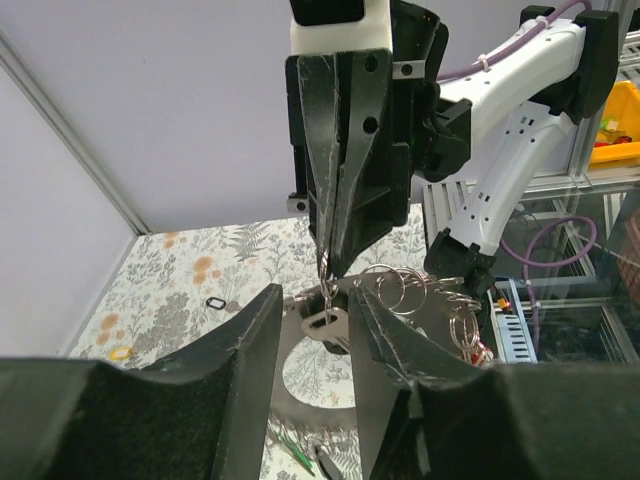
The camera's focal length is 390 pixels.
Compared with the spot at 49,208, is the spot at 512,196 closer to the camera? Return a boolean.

True

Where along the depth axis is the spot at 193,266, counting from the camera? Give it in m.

0.86 metres.

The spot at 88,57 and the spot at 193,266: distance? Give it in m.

0.45 metres.

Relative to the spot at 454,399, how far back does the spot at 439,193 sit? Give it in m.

0.79 metres.

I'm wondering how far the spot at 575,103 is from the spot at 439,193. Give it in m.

0.39 metres.

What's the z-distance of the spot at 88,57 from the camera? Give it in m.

0.73 metres.

